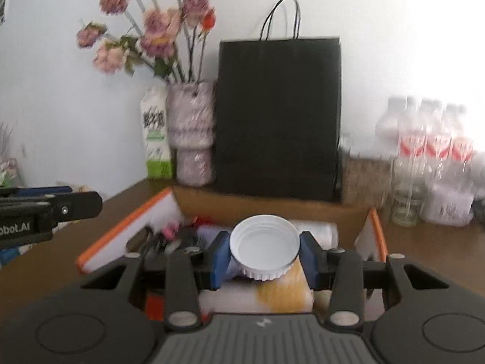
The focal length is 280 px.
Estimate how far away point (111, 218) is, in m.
0.481
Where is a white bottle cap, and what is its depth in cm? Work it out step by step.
Position in the image: (264, 250)
Endpoints: (264, 214), (264, 281)
Span in the image = 281 - 214 = 67 px
Physical span ≈ 3.5 cm
Depth = focal length * physical span / span in the image = 280 * 3.5 / 67 = 14.6 cm
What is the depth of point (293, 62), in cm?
48.5
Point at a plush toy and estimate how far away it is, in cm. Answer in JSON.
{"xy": [283, 291], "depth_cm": 24.8}
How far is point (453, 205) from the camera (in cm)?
43.6
